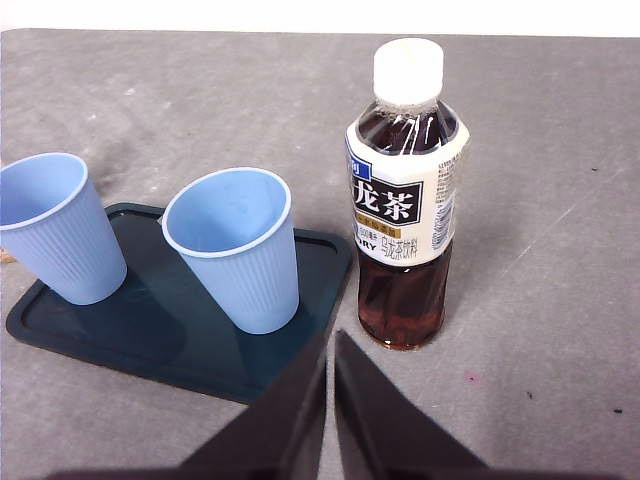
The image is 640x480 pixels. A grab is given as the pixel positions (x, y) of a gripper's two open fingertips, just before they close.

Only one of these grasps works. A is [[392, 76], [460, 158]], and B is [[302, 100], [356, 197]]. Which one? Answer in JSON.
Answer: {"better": "A", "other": "misses"}

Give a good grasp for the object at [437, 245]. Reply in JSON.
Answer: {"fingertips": [[338, 96], [481, 142]]}

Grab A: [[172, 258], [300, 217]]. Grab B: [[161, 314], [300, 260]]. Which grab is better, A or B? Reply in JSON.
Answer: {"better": "A", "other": "slips"}

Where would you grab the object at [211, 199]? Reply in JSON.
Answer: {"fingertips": [[172, 260], [299, 215]]}

